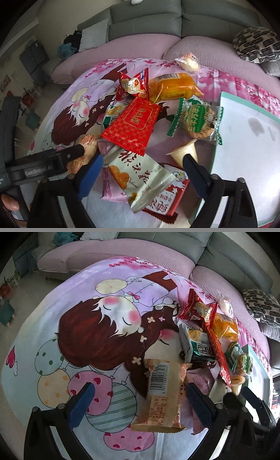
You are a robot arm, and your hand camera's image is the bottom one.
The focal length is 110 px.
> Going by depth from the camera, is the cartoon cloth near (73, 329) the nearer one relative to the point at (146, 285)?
Yep.
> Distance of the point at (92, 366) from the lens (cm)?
13.7 cm.
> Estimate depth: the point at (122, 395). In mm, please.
133 mm.
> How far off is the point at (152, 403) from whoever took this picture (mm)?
104 mm.
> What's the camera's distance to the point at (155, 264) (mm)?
288 mm.
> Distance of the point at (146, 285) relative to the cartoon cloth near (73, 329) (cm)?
17.8 cm.
